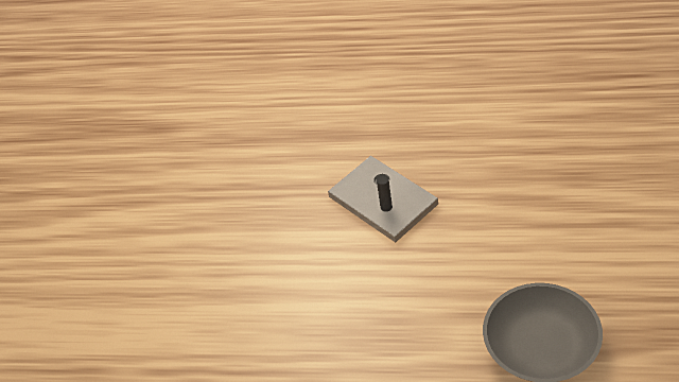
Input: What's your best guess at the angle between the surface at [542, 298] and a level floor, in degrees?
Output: 46
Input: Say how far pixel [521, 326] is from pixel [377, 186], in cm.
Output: 18
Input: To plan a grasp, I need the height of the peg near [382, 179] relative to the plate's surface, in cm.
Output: 3
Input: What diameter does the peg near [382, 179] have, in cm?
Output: 1
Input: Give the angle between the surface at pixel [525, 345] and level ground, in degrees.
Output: 0
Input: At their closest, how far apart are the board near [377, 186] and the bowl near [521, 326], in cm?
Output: 11
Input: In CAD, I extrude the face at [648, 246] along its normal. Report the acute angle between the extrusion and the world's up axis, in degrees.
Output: 0
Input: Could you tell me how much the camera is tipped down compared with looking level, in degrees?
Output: 48
